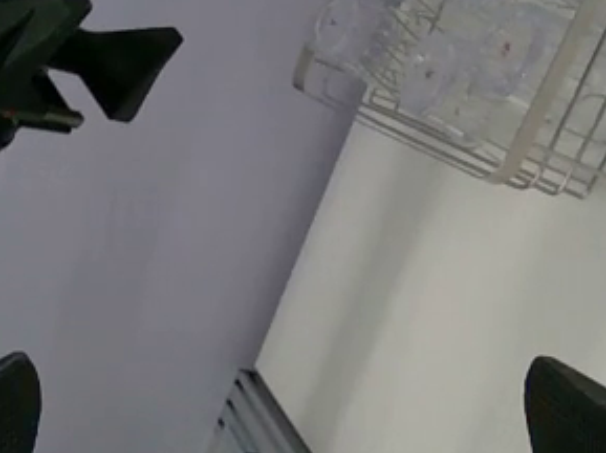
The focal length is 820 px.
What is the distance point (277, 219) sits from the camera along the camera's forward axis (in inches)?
39.82

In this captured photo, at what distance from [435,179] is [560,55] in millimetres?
279

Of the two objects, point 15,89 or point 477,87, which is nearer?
point 15,89

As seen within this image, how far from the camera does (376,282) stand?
820mm

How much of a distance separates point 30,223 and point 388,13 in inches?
17.54

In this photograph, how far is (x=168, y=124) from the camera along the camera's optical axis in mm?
926

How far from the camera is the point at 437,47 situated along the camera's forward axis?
62.5 centimetres

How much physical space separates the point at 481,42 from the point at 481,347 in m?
0.24

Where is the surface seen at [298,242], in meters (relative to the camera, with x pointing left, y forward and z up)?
(0.006, 1.032, -0.021)

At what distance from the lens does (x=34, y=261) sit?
916 millimetres

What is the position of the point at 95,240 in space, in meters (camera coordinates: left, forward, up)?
(0.237, 0.936, -0.016)

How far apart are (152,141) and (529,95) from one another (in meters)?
0.51

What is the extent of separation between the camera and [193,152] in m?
0.95

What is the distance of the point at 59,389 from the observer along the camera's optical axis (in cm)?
97.5

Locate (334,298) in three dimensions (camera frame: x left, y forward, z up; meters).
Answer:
(-0.033, 0.883, -0.078)

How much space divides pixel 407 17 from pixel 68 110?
35.4 cm

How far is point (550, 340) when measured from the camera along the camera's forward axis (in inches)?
23.32

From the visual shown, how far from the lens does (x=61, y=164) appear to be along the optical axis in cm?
89.6

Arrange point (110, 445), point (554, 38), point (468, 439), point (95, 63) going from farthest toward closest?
point (110, 445)
point (468, 439)
point (95, 63)
point (554, 38)

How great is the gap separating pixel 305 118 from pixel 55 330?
0.38m

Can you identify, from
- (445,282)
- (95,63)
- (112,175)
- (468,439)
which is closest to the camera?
(95,63)

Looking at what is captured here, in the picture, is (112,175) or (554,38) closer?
(554,38)
